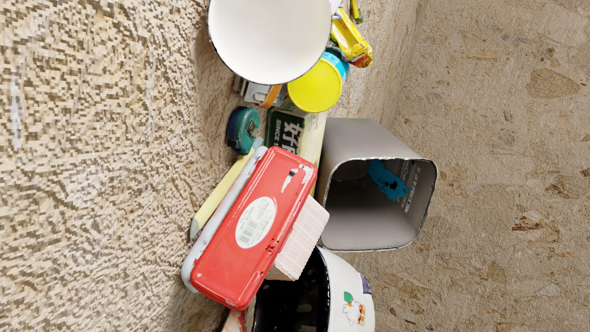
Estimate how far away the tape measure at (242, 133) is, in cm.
52.4
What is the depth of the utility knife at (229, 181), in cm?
53.7
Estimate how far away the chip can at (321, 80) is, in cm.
63.6
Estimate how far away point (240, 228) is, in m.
0.484
